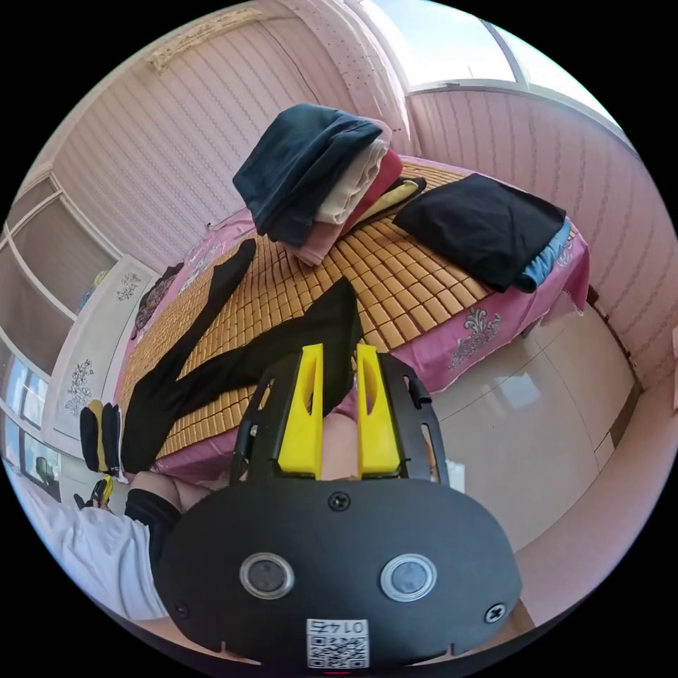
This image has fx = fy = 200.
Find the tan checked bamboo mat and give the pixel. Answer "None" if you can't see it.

[395, 282]

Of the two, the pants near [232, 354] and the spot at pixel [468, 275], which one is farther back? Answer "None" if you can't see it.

pants near [232, 354]

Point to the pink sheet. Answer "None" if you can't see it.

[479, 328]

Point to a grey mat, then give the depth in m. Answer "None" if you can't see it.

None

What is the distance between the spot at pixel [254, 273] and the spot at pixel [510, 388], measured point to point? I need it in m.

1.109

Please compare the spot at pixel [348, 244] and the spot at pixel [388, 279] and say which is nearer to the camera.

spot at pixel [388, 279]

